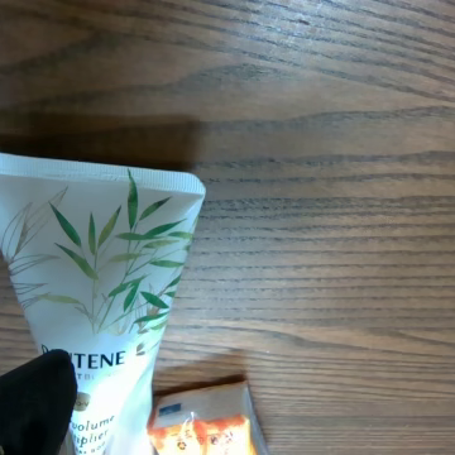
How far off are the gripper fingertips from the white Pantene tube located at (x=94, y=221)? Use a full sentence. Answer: Measured at the fingertips, my distance to the white Pantene tube located at (x=94, y=221) is 8.6 cm.
